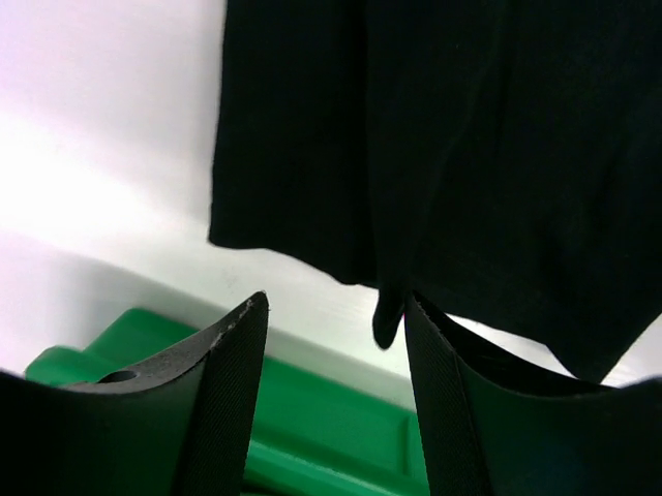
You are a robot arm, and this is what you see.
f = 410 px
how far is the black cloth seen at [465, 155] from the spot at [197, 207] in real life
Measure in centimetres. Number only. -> 12.5
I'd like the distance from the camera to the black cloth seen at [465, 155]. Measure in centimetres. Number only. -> 16.6
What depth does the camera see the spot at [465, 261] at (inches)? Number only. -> 7.3
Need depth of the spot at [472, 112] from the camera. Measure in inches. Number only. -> 6.2
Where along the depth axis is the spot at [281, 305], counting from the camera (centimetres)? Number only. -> 21.8
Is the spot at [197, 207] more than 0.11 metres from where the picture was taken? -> Yes.
